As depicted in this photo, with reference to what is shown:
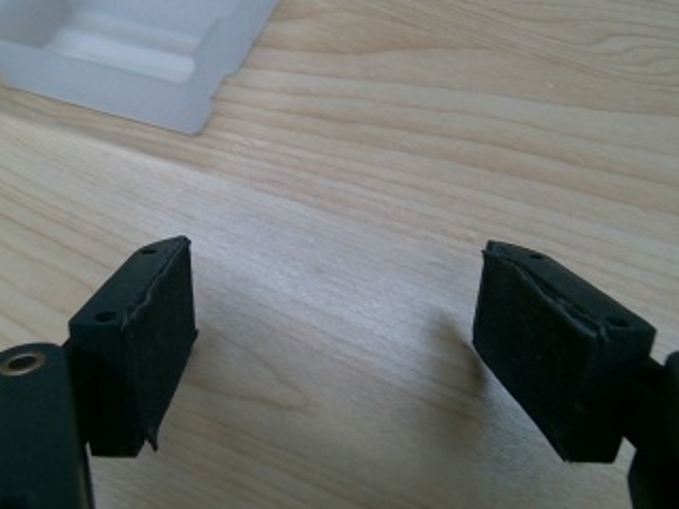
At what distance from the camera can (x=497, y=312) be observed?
88 mm

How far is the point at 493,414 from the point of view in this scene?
0.105 m

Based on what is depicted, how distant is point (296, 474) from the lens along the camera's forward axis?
0.095 m

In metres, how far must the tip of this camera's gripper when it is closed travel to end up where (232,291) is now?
0.025

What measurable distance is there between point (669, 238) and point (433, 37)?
0.097m

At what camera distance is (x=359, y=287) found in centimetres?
11.7

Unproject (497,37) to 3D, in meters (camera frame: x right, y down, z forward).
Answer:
(0.055, -0.077, 0.168)

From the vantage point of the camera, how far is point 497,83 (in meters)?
0.156

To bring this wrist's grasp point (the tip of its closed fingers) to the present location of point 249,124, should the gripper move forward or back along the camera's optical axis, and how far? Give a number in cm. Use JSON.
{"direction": "forward", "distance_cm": 2.7}

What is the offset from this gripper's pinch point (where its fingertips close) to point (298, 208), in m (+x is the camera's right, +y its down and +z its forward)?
(-0.010, -0.019, 0.013)

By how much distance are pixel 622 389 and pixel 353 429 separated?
0.173ft

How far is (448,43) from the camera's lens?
0.164m

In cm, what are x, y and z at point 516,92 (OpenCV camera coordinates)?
(5.7, -5.3, 15.5)

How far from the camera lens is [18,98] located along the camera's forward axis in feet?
0.450

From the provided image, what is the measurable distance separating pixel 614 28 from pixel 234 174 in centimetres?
14.8

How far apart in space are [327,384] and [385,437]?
0.016 metres

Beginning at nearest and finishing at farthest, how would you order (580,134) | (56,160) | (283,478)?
(283,478), (56,160), (580,134)

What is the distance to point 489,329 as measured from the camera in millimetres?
91

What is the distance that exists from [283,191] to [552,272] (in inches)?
2.88

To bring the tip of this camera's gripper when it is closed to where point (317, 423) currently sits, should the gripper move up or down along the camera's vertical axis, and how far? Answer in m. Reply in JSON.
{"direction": "down", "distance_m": 0.030}

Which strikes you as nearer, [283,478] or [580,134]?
[283,478]

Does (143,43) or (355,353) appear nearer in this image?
(355,353)

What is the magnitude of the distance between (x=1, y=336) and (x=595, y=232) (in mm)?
154

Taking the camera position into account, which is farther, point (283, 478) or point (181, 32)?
point (181, 32)

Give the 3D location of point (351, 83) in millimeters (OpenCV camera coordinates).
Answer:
(3, -56, 151)

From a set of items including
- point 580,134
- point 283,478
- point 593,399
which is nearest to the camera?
point 593,399

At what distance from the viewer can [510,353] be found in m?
0.084
